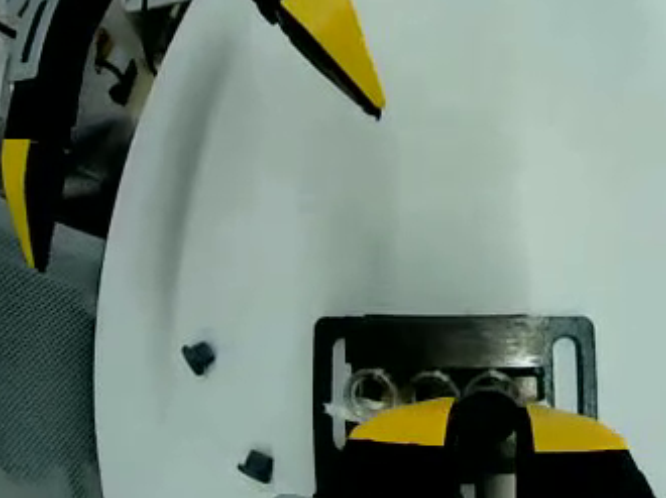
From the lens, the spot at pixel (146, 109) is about 32.2 cm away.
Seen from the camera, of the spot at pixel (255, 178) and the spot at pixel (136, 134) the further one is the spot at pixel (136, 134).
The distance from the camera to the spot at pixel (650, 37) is 19.7 cm.
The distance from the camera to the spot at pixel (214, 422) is 23.5 cm.
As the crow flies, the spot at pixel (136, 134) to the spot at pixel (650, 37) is 39.1 cm.
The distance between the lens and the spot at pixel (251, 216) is 25.8 cm.
